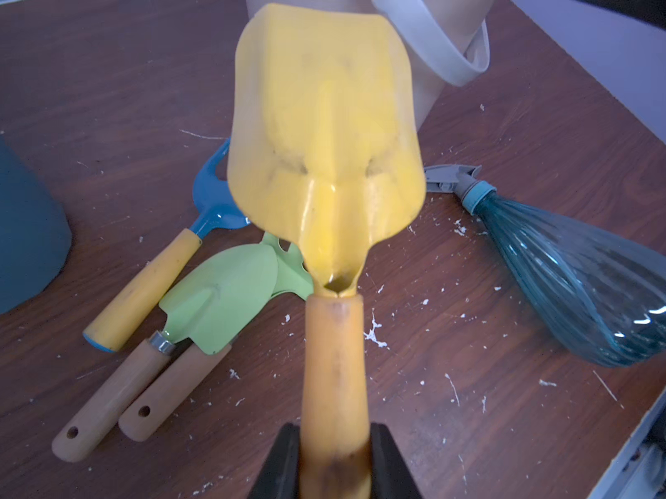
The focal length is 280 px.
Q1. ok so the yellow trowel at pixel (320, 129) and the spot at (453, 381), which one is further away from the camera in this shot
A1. The spot at (453, 381).

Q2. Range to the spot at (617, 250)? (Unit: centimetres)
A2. 22.1 cm.

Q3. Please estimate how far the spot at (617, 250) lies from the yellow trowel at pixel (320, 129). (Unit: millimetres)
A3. 263 mm.

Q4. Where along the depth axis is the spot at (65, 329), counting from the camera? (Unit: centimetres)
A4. 20.9 cm.

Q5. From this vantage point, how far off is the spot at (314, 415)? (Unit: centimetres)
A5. 7.6 cm.

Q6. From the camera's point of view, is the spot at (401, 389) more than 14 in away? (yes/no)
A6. No.

